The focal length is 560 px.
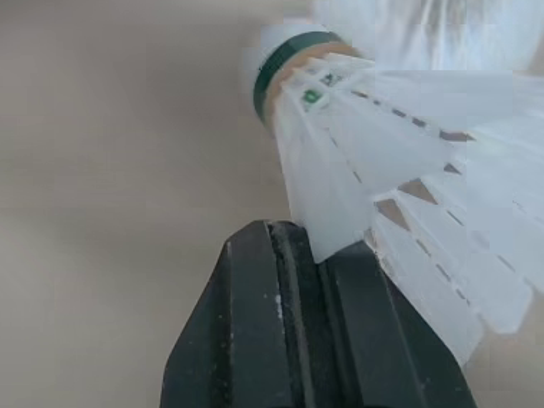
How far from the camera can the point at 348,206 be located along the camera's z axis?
0.080m

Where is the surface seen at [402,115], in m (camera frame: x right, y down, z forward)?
(0.022, -0.015, 0.095)

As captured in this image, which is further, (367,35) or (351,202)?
(367,35)

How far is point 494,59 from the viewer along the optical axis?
15.5 cm

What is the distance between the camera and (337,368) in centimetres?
6.2

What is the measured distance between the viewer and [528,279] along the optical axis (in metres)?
0.112

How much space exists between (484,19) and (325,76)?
77 millimetres

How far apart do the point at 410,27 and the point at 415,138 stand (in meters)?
0.078

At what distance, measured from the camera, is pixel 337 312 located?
0.219 feet

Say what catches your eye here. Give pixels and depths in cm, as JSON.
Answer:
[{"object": "fragile-looking shuttlecock", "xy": [424, 168], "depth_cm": 8.0}]

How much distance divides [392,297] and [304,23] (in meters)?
0.076

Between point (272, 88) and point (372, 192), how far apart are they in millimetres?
43

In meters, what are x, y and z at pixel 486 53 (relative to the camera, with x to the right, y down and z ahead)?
(0.059, -0.041, 0.155)

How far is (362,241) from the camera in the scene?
8.1 cm

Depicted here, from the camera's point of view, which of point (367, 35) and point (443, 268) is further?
point (367, 35)

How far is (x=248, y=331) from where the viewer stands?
6.3 centimetres

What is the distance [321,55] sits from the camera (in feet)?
0.370

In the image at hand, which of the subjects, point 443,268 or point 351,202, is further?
point 443,268
